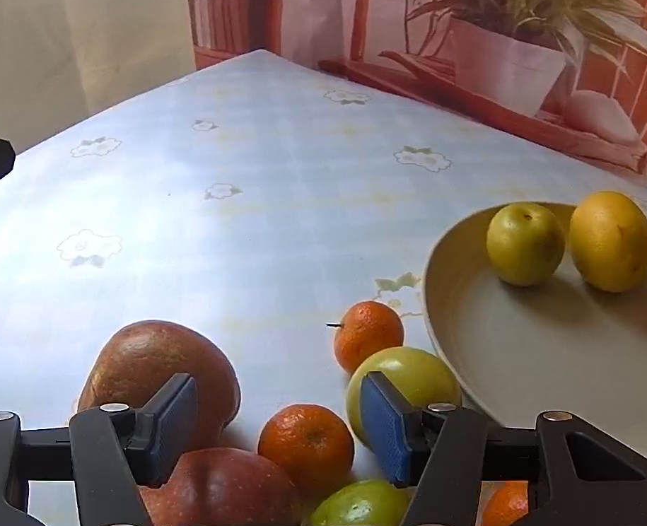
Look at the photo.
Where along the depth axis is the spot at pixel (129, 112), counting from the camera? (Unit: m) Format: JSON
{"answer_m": 0.520}
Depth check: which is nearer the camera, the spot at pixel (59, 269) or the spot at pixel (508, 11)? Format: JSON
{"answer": "spot at pixel (59, 269)"}
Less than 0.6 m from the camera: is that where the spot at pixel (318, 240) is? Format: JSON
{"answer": true}
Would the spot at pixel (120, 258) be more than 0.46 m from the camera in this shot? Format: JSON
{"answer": false}
